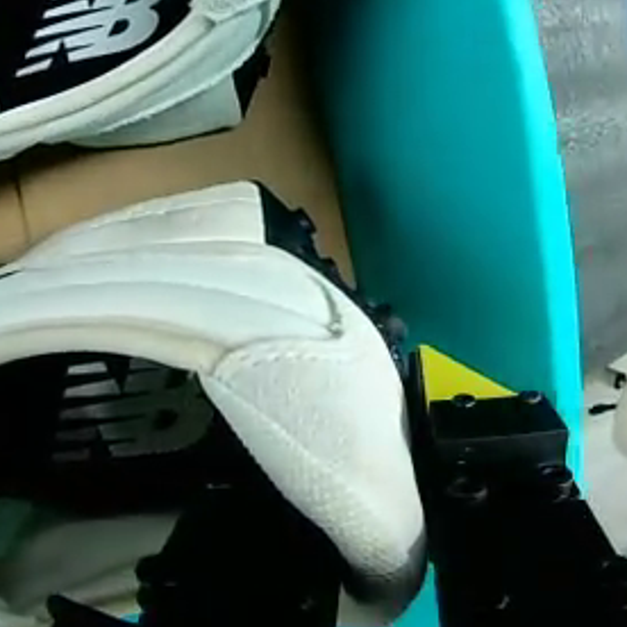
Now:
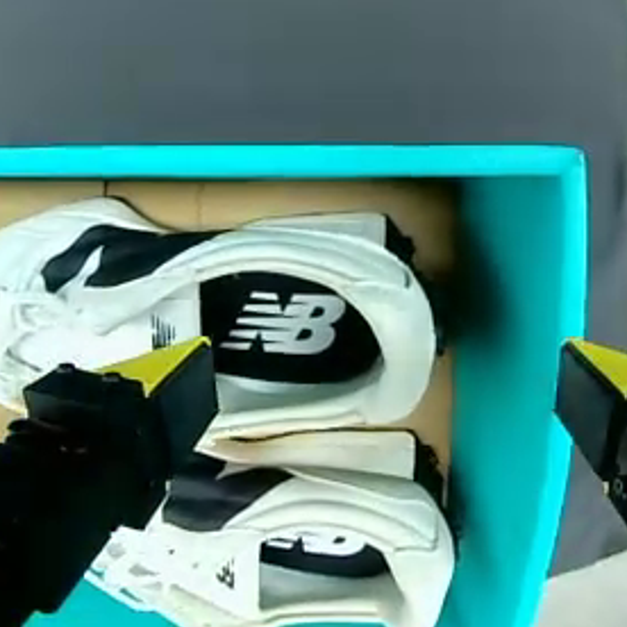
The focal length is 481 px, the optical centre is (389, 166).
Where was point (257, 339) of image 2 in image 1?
[60, 50]
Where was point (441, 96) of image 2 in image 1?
out of view
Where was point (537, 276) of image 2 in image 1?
out of view
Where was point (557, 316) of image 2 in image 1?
out of view
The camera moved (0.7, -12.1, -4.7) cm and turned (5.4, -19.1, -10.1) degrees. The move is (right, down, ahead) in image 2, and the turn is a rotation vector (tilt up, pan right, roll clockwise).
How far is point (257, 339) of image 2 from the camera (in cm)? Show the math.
Same point in image 1: (60, 50)
Lens distortion: too large to triangulate
Depth ≈ 20.9 cm
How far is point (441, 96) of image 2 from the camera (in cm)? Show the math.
Same point in image 1: out of view, so can't triangulate
Depth ≈ 27.7 cm
